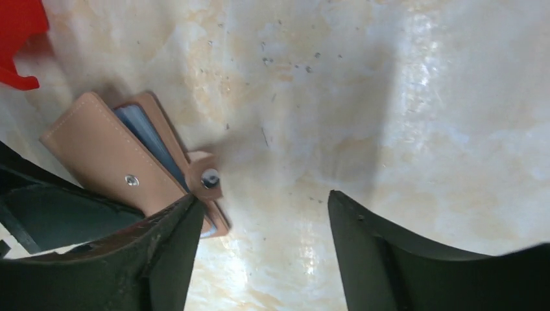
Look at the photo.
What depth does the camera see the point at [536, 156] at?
128 millimeters.
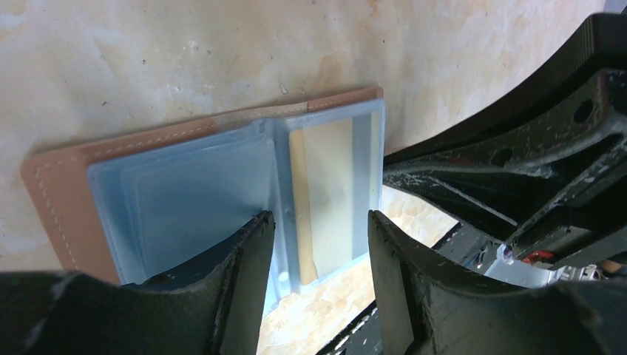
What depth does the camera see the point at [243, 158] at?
137 millimeters.
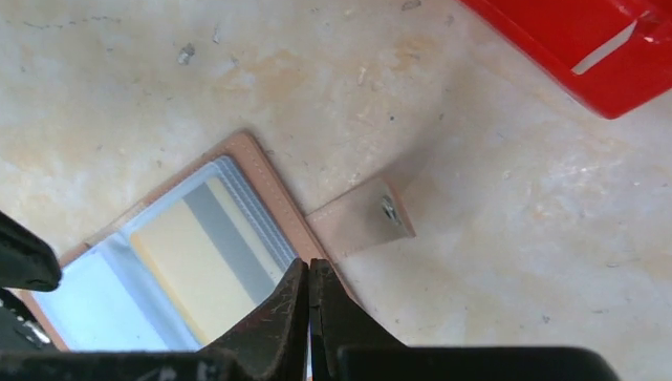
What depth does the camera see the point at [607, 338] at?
158 millimeters.
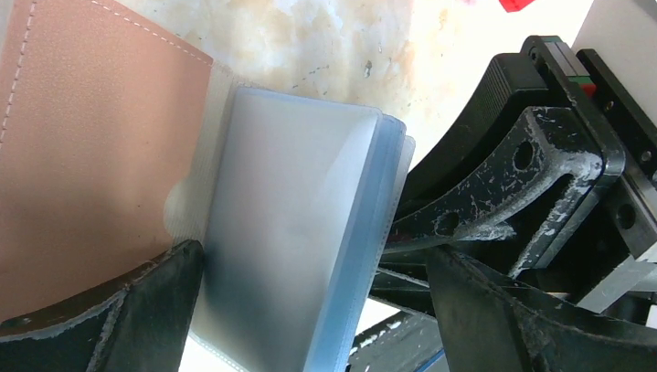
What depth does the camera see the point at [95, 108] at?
107 millimeters.
